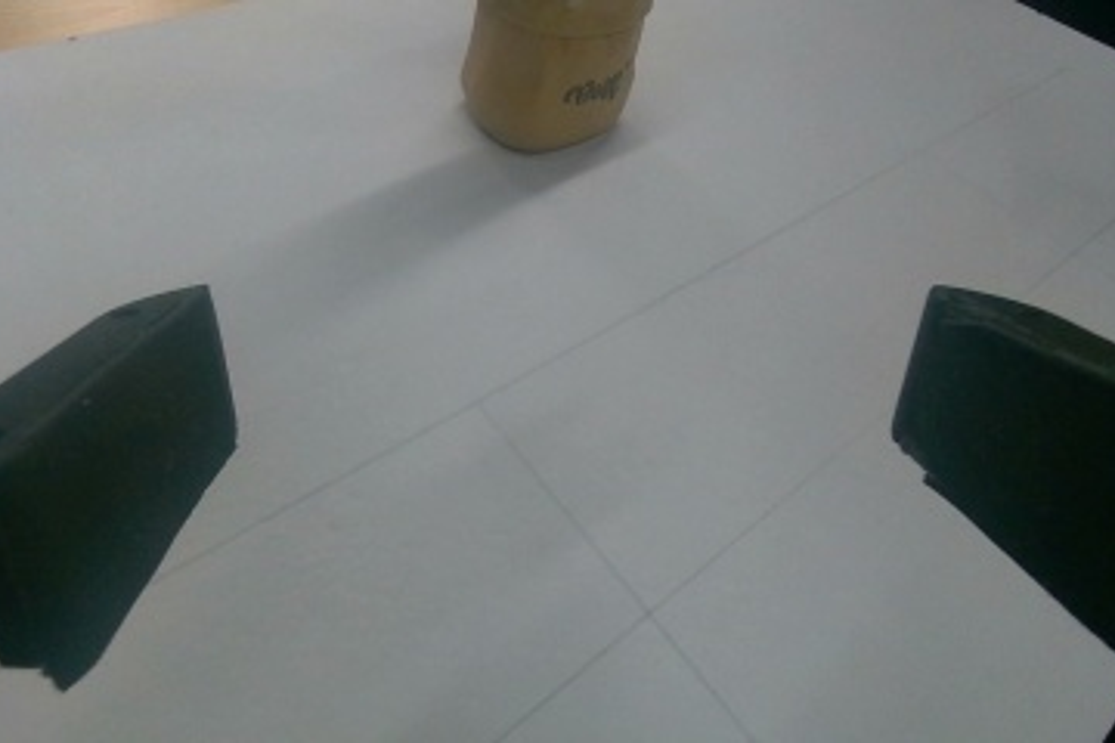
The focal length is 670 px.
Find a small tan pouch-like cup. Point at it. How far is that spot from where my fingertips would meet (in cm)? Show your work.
Where the fingertips would meet: pixel (550, 342), depth ≈ 10.8 cm
Small tan pouch-like cup: pixel (549, 57), depth ≈ 29.0 cm
Forward = object depth - fingertip depth = 29.0 - 10.8 = 18.2 cm
Right of the fingertips ≈ 0.8 cm
Down from the fingertips ≈ -13.2 cm
Distance = √(forward² + right² + down²) = √(18.2² + 0.8² + (-13.2)²) = 22.5 cm
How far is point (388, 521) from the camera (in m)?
0.216
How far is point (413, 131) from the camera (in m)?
0.334
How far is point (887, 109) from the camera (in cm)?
39.6
